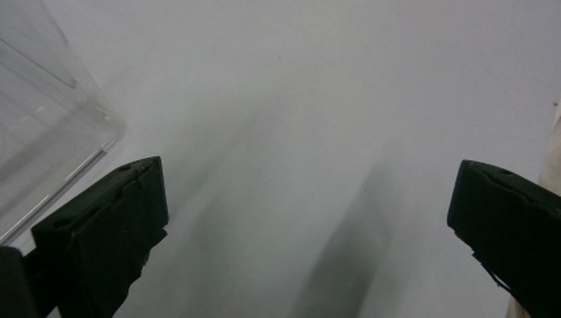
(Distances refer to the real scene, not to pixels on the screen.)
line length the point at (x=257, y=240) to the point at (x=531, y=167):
153 mm.
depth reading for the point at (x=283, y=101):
146 mm.
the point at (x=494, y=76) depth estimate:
179 mm.
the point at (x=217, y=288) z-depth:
108 mm.
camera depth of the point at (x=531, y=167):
155 mm.
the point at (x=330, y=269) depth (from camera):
117 mm.
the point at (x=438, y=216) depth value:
134 mm.
